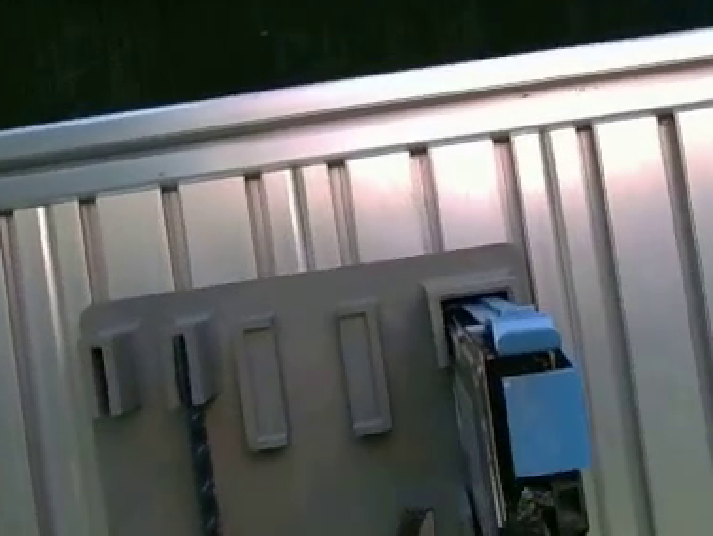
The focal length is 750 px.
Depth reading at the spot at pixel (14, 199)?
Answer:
Roughly 36 centimeters
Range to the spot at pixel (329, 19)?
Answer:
Roughly 115 centimeters
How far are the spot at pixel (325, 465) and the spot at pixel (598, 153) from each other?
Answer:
Roughly 19 centimeters
